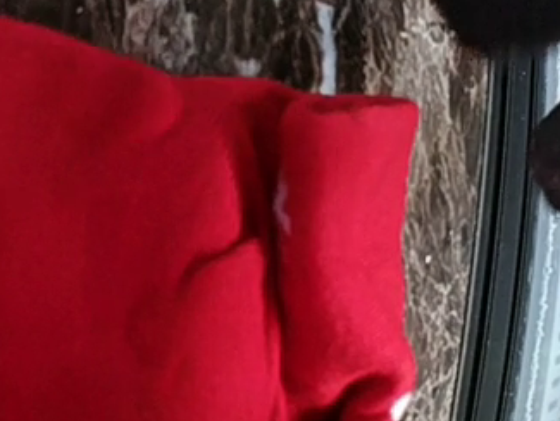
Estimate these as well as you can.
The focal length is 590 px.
Depth of the spot at (373, 247) from the viewer? Answer: 3.5 inches.
Depth of the spot at (526, 133) from the viewer? Answer: 7.9 inches.
Depth of the spot at (212, 199) from the viewer? Answer: 2.9 inches.
Depth of the spot at (176, 197) from the viewer? Answer: 2.8 inches.
